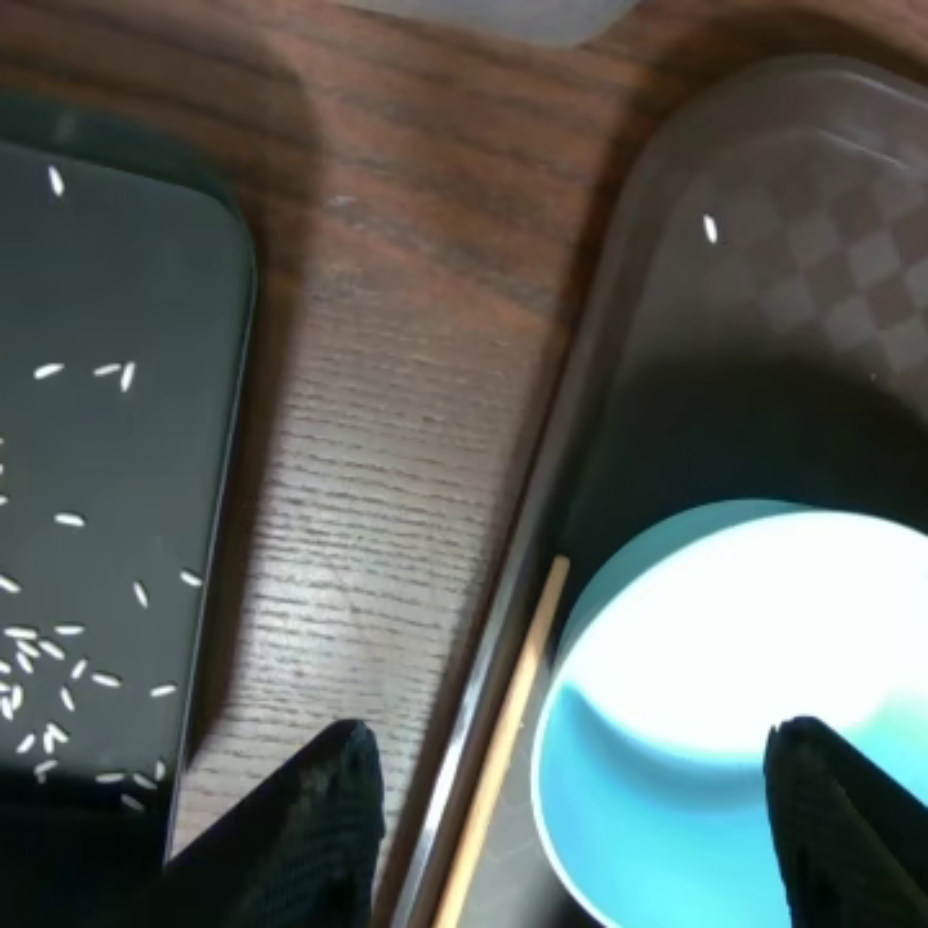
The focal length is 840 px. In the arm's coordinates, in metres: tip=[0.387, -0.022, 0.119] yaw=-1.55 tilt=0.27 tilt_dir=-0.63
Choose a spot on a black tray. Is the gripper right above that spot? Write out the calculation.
Black tray: at (101, 271)
Where the gripper would land: (491, 479)
Gap right in the image ≈ -0.087 m
Gap up in the image ≈ 0.052 m
Image right, in the arm's axes = (cos(yaw), sin(yaw)) = (cos(-1.55), sin(-1.55)) = (0.021, -1.000)
Image up, in the arm's axes = (-sin(yaw), cos(yaw)) = (1.000, 0.021)
Move = gap right × image right + gap up × image up = -0.087 × (0.021, -1.000) + 0.052 × (1.000, 0.021) = (0.050, 0.088) m
Target = tip + move = (0.387, -0.022) + (0.050, 0.088) = (0.437, 0.066) m
Length of the move = √(0.050² + 0.088²) = 0.101 m
Lined up (within 0.02 m)? 0.101 ≥ 0.02, so no
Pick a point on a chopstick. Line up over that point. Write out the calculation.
Chopstick: at (503, 738)
Where the gripper would land: (491, 479)
Gap right in the image ≈ 0.002 m
Gap up in the image ≈ -0.074 m
Image right, in the arm's axes = (cos(yaw), sin(yaw)) = (cos(-1.55), sin(-1.55)) = (0.021, -1.000)
Image up, in the arm's axes = (-sin(yaw), cos(yaw)) = (1.000, 0.021)
Move = gap right × image right + gap up × image up = 0.002 × (0.021, -1.000) + (-0.074) × (1.000, 0.021) = (-0.074, -0.004) m
Target = tip + move = (0.387, -0.022) + (-0.074, -0.004) = (0.313, -0.026) m
Length of the move = √((-0.074)² + (-0.004)²) = 0.074 m
Lined up before the move (within 0.02 m)? 0.074 ≥ 0.02, so no
